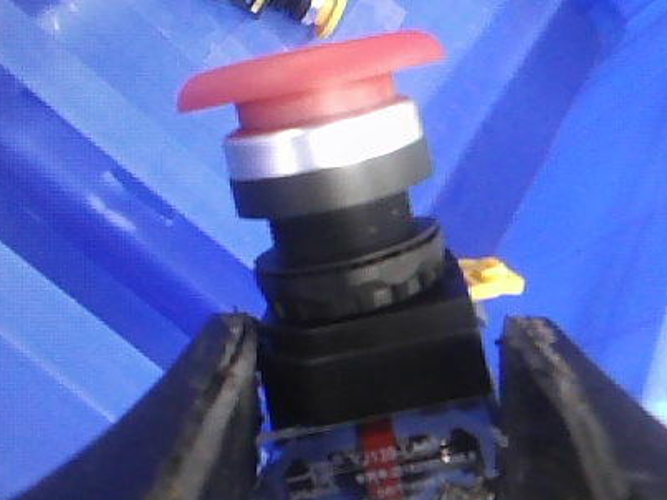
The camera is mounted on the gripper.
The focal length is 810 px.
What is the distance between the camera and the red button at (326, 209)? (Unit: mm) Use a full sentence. The red button at (326, 209) appears at a camera distance of 106 mm.
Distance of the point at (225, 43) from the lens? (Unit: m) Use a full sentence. The camera sees the point at (225, 43) at a depth of 0.427 m.
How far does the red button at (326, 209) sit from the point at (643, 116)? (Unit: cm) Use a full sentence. The real-world distance between the point at (643, 116) and the red button at (326, 209) is approximately 35.7 cm.
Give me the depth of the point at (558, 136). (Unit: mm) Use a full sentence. The z-distance from the camera to the point at (558, 136) is 517 mm.
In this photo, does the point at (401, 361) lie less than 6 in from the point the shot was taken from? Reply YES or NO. YES.
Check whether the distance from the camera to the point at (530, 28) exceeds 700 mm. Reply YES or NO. NO.
